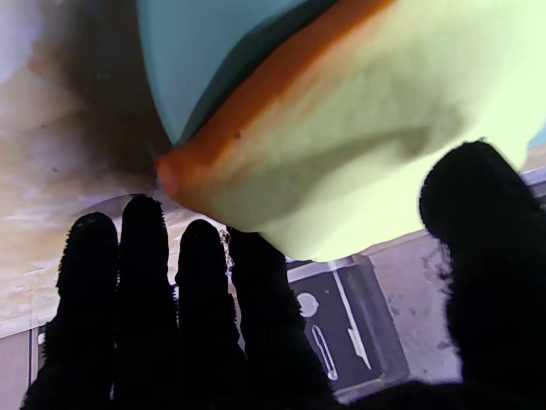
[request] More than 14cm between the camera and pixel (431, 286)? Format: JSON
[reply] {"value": true}
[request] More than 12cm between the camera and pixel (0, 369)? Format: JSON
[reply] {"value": true}
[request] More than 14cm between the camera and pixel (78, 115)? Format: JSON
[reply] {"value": false}
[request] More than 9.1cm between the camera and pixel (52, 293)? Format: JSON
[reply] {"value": true}
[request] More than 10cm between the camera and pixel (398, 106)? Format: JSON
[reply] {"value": false}
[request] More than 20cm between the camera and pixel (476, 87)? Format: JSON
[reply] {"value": false}
